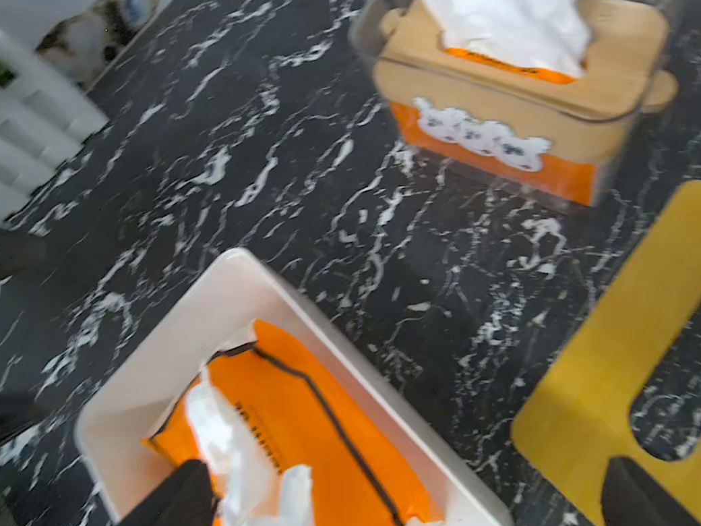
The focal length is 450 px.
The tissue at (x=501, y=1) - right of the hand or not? yes
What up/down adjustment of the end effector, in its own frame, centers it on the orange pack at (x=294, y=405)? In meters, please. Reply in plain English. For the arm to point straight at the orange pack at (x=294, y=405), its up/down shift in the gripper's frame is 0.104 m down.
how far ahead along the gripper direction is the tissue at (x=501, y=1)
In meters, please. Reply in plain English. Measured along the approach axis, the fingertips are short of the tissue at (x=501, y=1) by 0.223 m.
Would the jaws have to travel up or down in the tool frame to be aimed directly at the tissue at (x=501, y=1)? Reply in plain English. To aim directly at the tissue at (x=501, y=1), the end effector must shift, in its own frame, up.
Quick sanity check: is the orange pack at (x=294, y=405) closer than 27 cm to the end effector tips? yes
